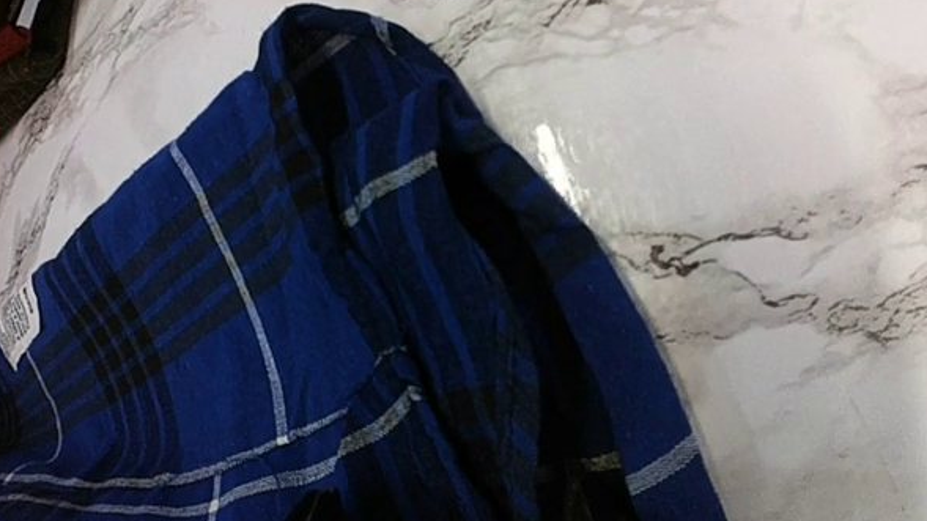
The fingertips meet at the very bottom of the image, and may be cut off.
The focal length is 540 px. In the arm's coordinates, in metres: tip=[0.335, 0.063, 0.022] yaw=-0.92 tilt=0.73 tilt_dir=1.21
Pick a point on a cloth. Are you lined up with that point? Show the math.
Cloth: at (339, 295)
Spot straight below the gripper: (441, 514)
Gap right in the picture ≈ -0.018 m
Gap up in the picture ≈ 0.042 m
Picture right, in the arm's axes = (cos(yaw), sin(yaw)) = (cos(-0.92), sin(-0.92)) = (0.606, -0.796)
Picture up, in the arm's axes = (-sin(yaw), cos(yaw)) = (0.796, 0.606)
Move = gap right × picture right + gap up × picture up = -0.018 × (0.606, -0.796) + 0.042 × (0.796, 0.606) = (0.023, 0.040) m
Goal = tip + move = (0.335, 0.063) + (0.023, 0.040) = (0.358, 0.103) m
Length of the move = √(0.023² + 0.040²) = 0.046 m
Lined up (within 0.02 m)? 0.046 ≥ 0.02, so no
